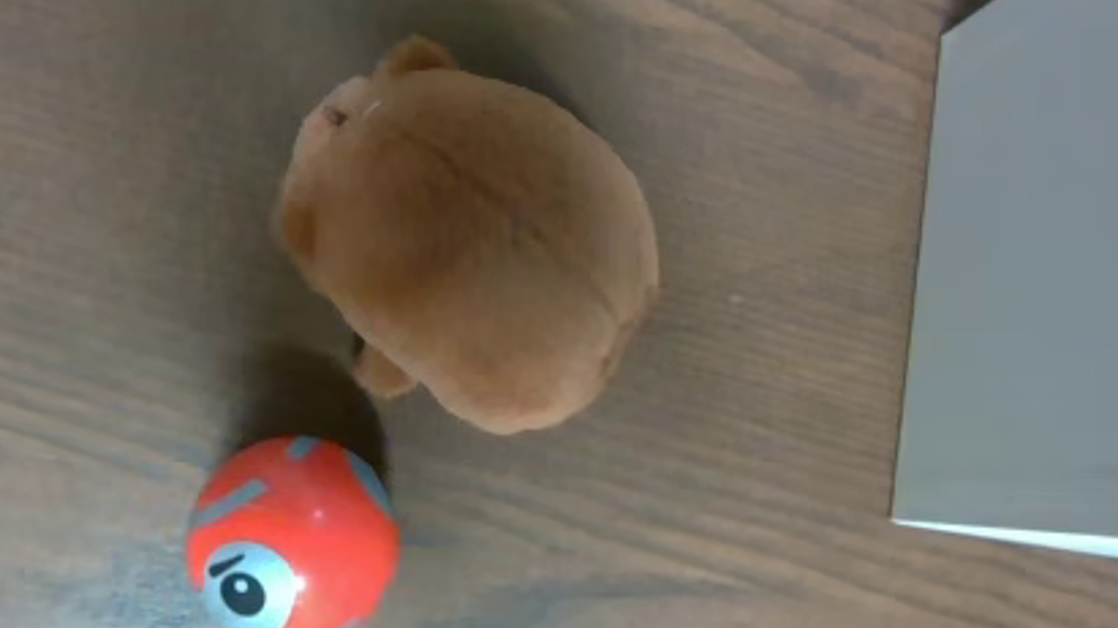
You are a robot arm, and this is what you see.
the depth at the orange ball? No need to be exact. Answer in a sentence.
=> The z-distance from the camera to the orange ball is 0.22 m.
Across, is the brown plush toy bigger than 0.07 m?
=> yes
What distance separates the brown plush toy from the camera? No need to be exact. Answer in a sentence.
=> The depth of the brown plush toy is 0.21 m.
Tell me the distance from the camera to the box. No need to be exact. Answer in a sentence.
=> In this image, the depth of the box is roughly 0.25 m.
